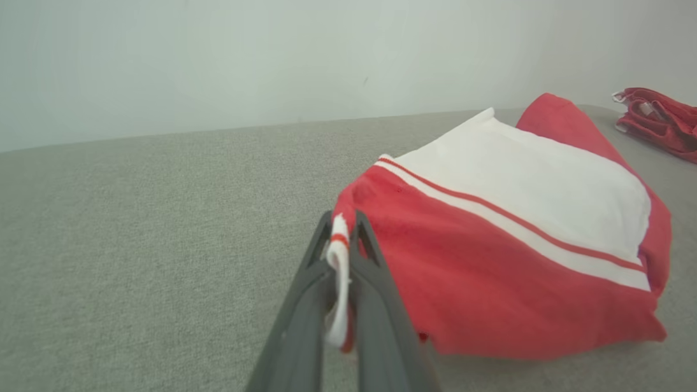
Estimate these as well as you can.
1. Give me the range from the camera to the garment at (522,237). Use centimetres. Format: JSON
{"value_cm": 14.9}
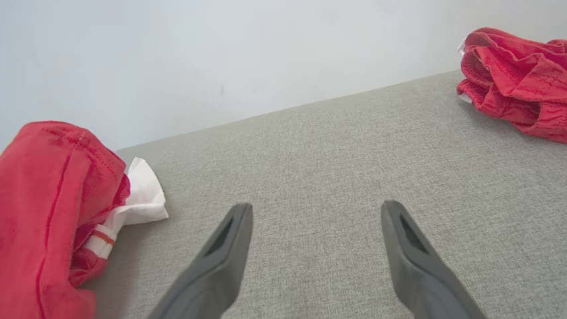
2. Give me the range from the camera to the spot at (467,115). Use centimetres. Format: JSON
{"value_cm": 28.2}
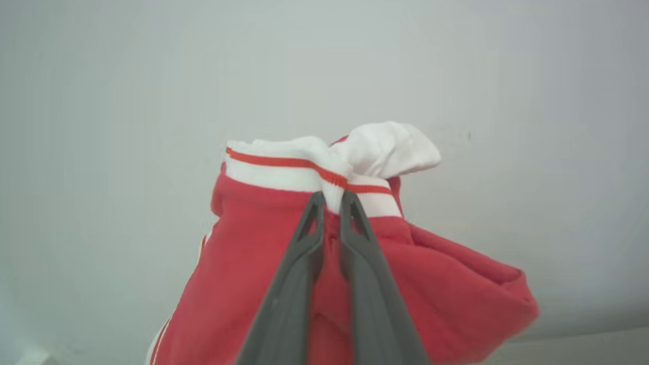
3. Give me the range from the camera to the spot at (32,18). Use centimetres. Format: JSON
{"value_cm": 33.6}
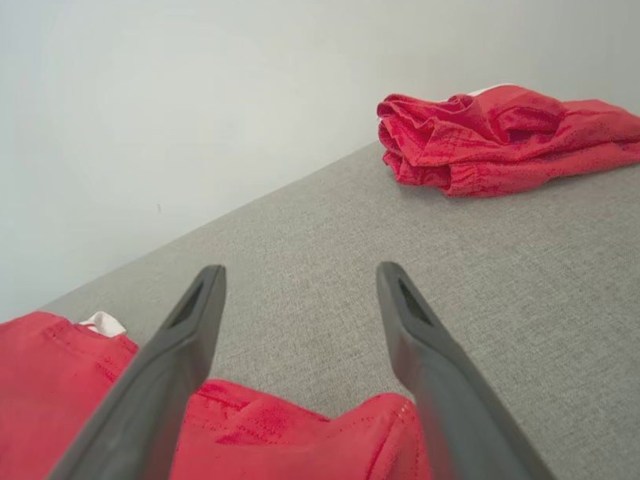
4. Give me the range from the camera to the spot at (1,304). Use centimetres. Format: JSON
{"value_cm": 62.7}
